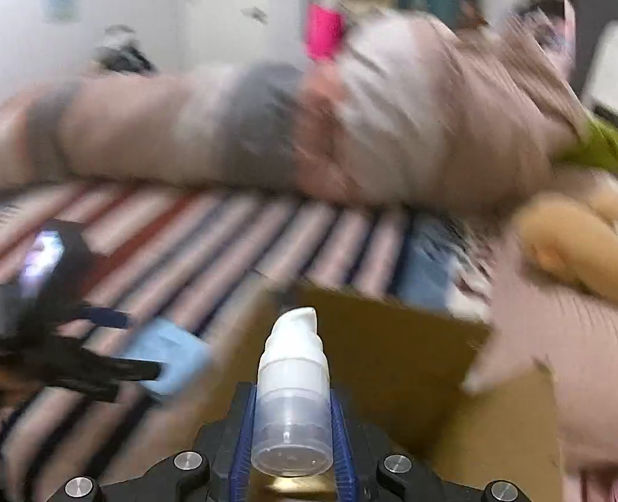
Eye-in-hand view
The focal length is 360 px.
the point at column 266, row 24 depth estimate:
2.760 m.
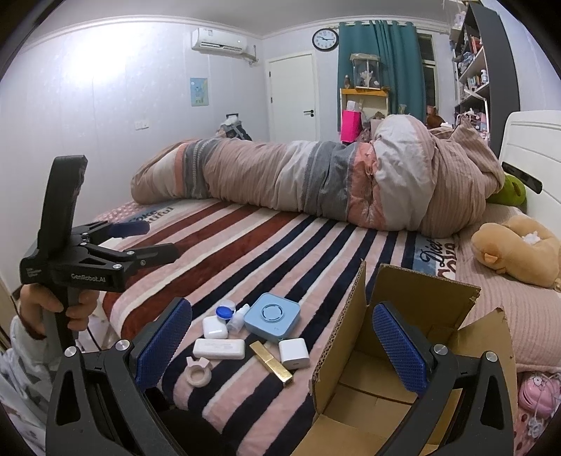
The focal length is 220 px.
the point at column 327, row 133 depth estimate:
2.929 m.
